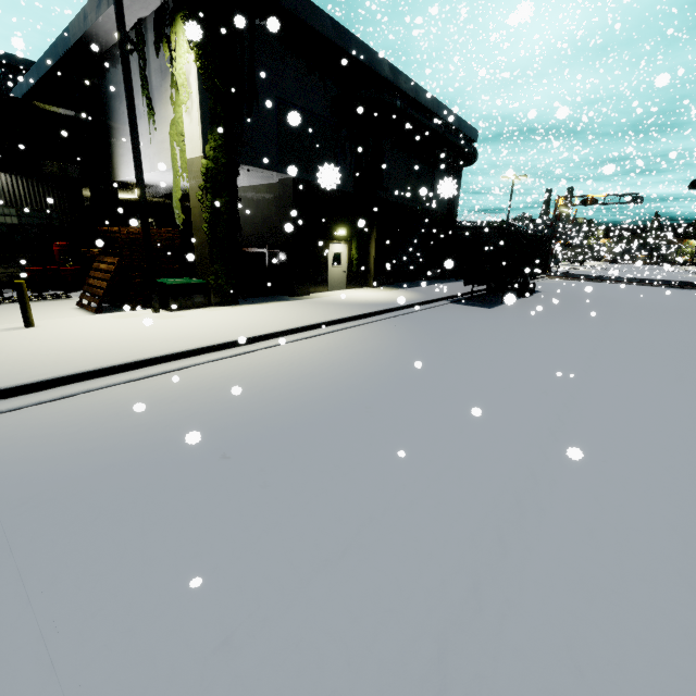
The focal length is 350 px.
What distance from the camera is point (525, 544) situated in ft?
10.4

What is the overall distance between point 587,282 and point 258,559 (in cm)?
3987

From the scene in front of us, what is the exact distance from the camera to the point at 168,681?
2098mm

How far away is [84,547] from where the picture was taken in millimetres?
2982

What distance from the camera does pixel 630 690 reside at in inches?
84.3

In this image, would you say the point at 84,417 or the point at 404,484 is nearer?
the point at 404,484

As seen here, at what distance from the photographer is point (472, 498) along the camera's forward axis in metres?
3.74

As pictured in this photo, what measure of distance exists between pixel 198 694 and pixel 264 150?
49.7 feet

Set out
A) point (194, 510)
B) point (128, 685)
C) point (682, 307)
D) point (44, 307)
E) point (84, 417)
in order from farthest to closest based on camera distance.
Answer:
point (682, 307)
point (44, 307)
point (84, 417)
point (194, 510)
point (128, 685)

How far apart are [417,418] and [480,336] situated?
6.36 metres

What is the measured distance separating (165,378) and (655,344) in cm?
1360

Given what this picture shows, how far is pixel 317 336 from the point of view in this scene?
1016 cm

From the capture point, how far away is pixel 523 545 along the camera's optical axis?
3.17 meters

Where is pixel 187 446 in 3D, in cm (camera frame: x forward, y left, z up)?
(449, 207, -127)

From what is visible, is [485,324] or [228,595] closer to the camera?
[228,595]

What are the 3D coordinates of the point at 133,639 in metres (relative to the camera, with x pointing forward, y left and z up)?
(2.31, 1.43, -1.94)

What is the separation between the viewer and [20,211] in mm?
15125

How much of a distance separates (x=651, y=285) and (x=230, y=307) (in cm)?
3738

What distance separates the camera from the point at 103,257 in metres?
12.1

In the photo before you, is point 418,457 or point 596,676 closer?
point 596,676

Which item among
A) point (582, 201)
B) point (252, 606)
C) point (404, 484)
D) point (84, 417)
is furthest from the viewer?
point (582, 201)

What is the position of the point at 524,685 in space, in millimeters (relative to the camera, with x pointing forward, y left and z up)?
(2139, -1086, -2075)

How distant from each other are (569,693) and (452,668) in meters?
0.68
